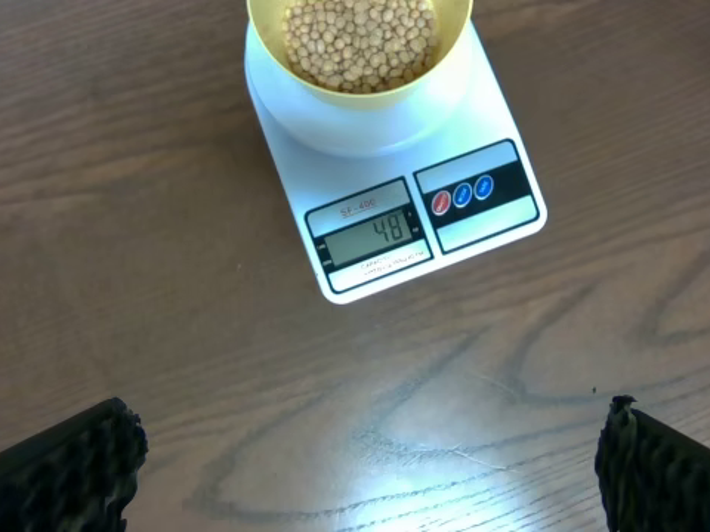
What's the depth to the white scale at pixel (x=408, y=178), in mm?
Answer:
about 303 millimetres
What's the straight-line gap from fingertip to the display, in mm?
Answer:
about 215 millimetres
Should the hand be moved left or right to match up with the white scale?
Answer:
right
How far away from the viewer does the blue button at pixel (x=484, y=183) sit, in mm?
Answer:
about 304 millimetres
